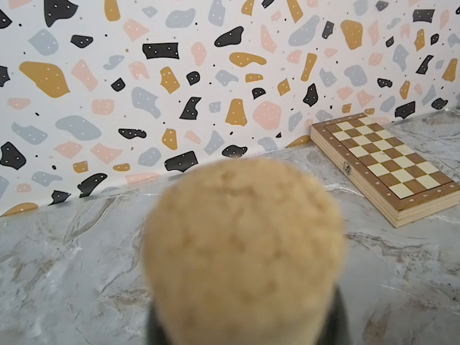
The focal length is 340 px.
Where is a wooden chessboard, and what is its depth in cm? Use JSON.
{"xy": [408, 188], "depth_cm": 50.4}
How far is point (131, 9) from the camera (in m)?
0.47
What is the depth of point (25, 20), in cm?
43.0
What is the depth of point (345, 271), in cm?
42.3
